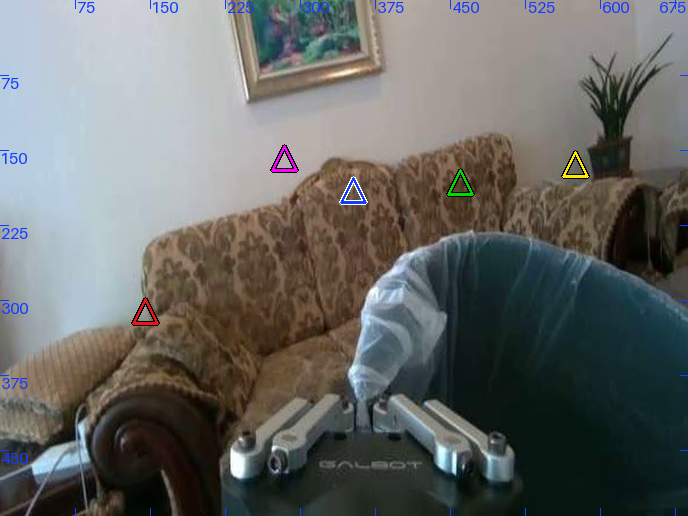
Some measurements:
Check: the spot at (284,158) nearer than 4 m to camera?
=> Yes.
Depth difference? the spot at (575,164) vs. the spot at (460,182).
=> 0.70 m.
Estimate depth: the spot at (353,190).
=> 1.92 m.
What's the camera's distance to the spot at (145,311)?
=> 1.85 m.
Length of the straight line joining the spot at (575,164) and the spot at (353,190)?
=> 1.86 m.
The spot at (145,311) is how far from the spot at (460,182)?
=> 1.73 m.
